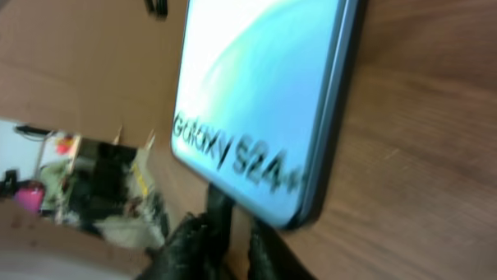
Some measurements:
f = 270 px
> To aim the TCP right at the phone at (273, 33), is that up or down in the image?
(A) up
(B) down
A
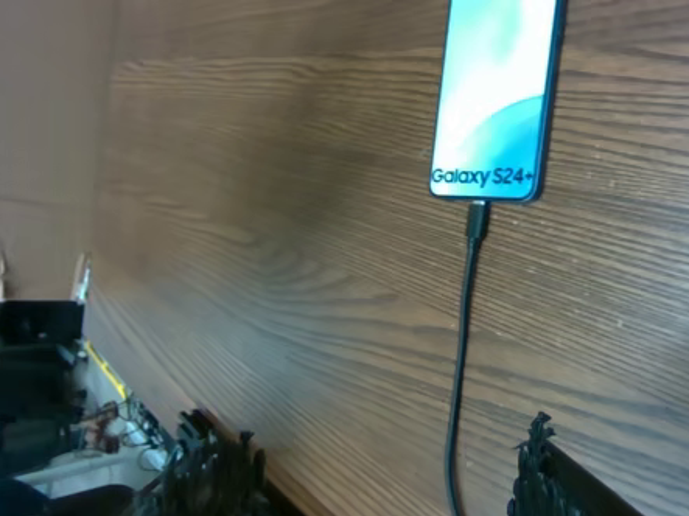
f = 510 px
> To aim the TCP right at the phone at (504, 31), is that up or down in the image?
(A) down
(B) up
B
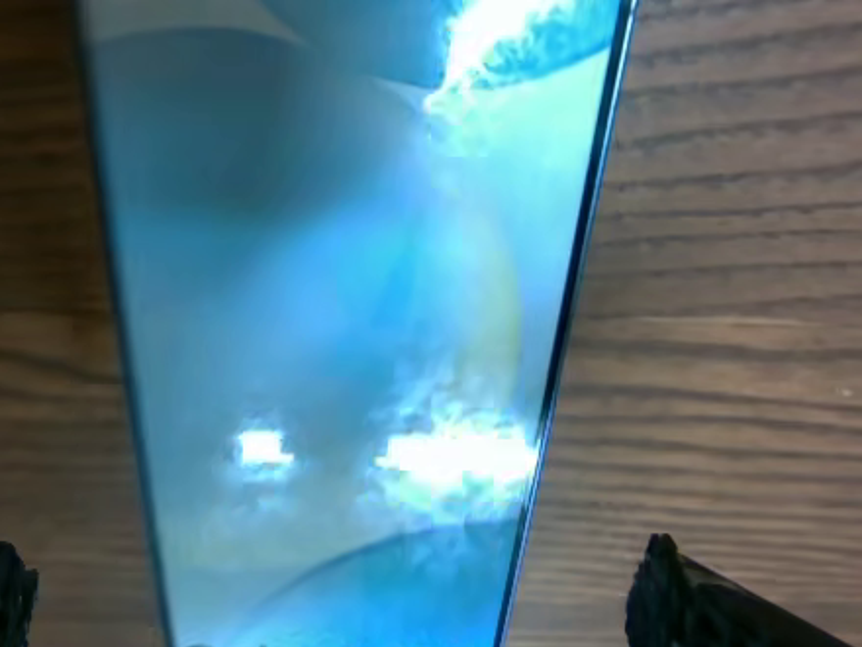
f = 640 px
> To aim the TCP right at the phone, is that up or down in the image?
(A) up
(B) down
A
